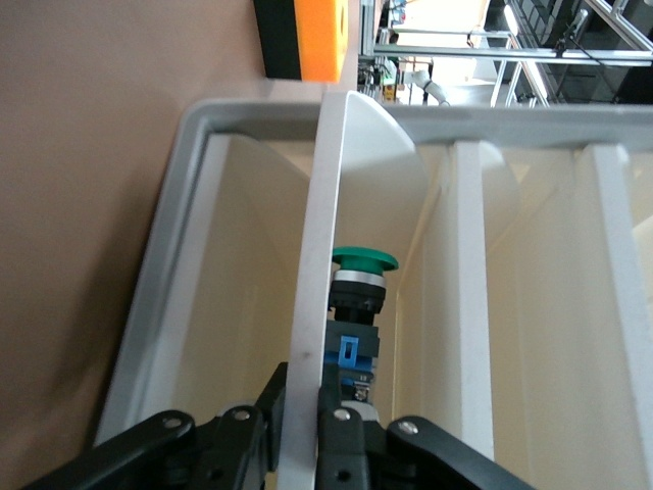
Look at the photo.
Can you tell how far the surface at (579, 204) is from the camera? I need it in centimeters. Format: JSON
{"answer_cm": 21}
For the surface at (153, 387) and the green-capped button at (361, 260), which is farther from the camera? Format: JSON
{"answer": "green-capped button at (361, 260)"}
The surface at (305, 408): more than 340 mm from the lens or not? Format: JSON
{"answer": false}
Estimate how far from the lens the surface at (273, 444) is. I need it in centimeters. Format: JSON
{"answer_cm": 13}
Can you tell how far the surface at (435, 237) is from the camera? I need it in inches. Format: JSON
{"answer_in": 9}
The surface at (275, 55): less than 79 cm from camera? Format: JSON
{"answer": true}
